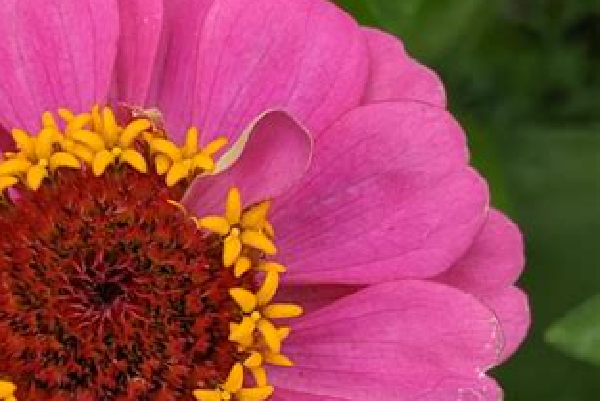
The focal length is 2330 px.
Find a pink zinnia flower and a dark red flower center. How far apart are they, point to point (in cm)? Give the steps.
Pink zinnia flower: pixel (121, 315), depth ≈ 20.8 cm
Dark red flower center: pixel (106, 298), depth ≈ 21.0 cm
Difference in the image plane ≈ 0.2 cm
Depth difference = 21.0 − 20.8 = 0.2 cm
Distance = √(difference in the image plane² + depth difference²) = √(0.2² + 0.2²) = 0.3 cm
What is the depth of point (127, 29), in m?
0.209
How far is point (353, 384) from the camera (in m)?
0.207
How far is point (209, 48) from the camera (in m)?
0.206
